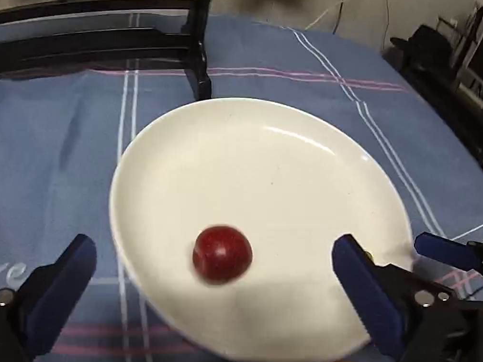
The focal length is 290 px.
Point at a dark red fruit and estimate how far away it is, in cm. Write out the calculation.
Location: (223, 254)
Endpoints: (192, 261), (251, 246)
Apparent size = √((251 - 192)² + (261 - 246)²) = 61 px
Actual size ≈ 3.8 cm
Depth = focal length · actual size / apparent size = 290 · 3.8 / 61 = 18.1 cm
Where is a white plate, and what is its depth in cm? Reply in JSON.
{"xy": [261, 110], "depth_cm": 30.7}
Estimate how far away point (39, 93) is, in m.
0.31
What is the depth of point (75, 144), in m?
0.26
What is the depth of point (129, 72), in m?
0.38
